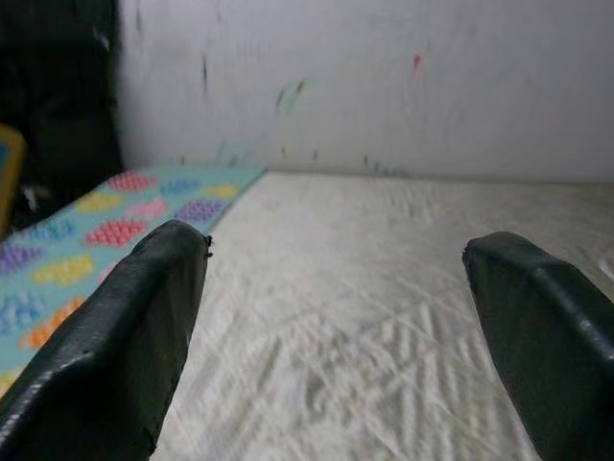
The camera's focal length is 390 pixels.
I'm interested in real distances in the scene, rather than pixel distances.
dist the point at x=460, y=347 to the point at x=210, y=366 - 38.9 cm
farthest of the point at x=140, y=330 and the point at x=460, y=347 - The point at x=460, y=347
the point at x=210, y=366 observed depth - 58.6 cm
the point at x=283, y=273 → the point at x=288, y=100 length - 75.5 cm
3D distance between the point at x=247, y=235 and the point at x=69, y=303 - 40.3 cm
